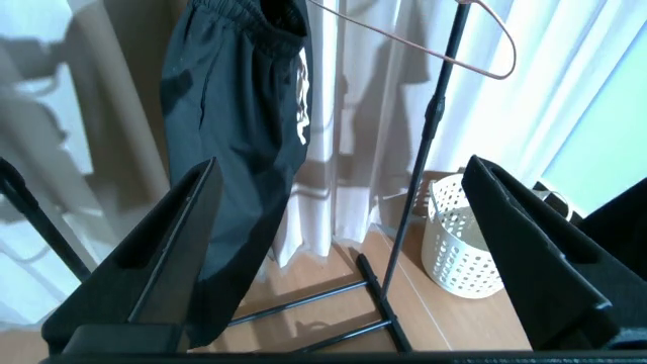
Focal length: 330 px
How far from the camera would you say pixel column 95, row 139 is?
75.2 centimeters
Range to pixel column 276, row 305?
119.1 centimeters
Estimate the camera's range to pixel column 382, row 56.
83.3 centimeters
